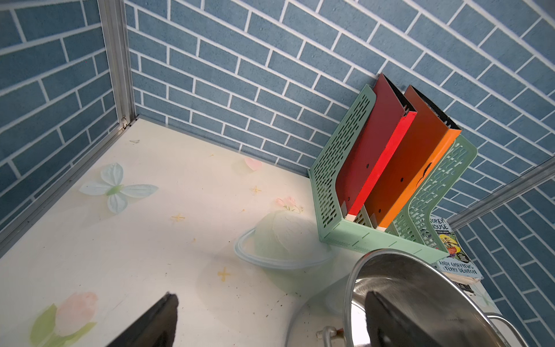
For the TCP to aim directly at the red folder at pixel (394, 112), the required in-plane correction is 8 inches to the right and 2 inches up.
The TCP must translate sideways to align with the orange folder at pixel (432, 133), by 11 inches to the right.
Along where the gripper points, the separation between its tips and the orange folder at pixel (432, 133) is 10 inches.
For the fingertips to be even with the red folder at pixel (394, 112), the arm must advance 11 inches.
